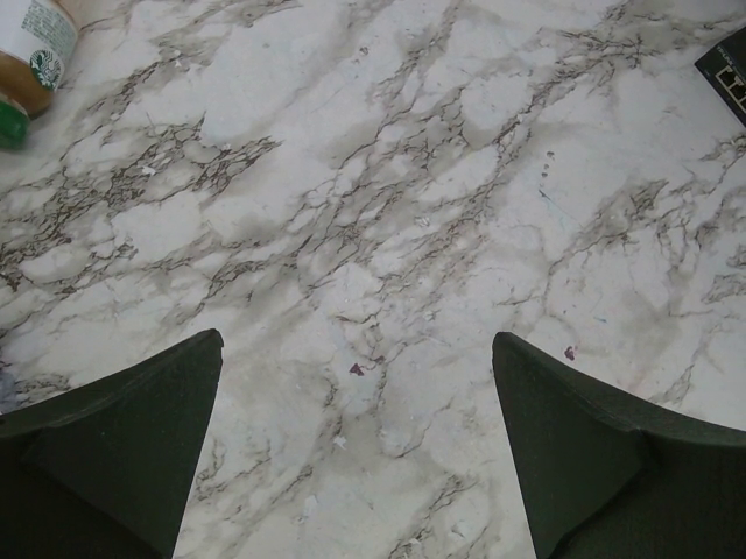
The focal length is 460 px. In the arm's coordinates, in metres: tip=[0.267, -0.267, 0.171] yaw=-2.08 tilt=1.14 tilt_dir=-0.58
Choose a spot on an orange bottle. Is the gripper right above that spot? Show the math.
Orange bottle: pixel (37, 28)
Where the gripper would land: (331, 375)
Error right in the picture ≈ -0.186 m
Error up in the picture ≈ 0.204 m
Picture right, in the arm's axes = (cos(yaw), sin(yaw)) = (cos(-2.08), sin(-2.08)) = (-0.487, -0.873)
Picture up, in the arm's axes = (-sin(yaw), cos(yaw)) = (0.873, -0.487)
Move = error right × picture right + error up × picture up = -0.186 × (-0.487, -0.873) + 0.204 × (0.873, -0.487) = (0.269, 0.063) m
Target = tip + move = (0.267, -0.267) + (0.269, 0.063) = (0.536, -0.204) m
Distance to move = √(0.269² + 0.063²) = 0.276 m
Lined up (within 0.02 m)? 0.276 ≥ 0.02, so no
